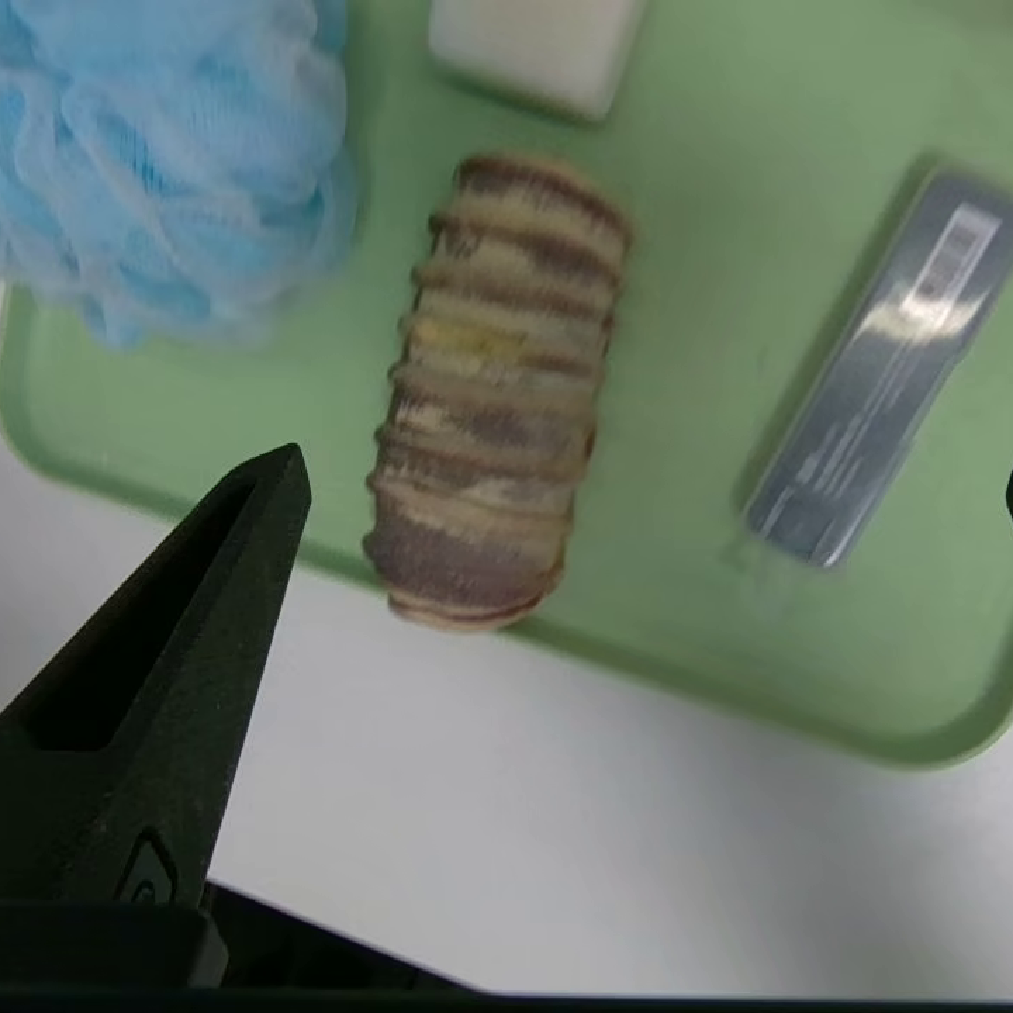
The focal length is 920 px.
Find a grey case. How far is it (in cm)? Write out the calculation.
Location: (895, 366)
Endpoints: (788, 553), (991, 182)
Size in pixels = sqrt((991 - 788)^2 + (553 - 182)^2) = 423 px
True size: about 12.6 cm
Depth = focal length * true size / size in pixels = 920 * 12.6 / 423 = 27.4 cm
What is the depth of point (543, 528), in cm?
28.5
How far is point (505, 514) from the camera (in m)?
0.28
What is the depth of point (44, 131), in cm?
21.8
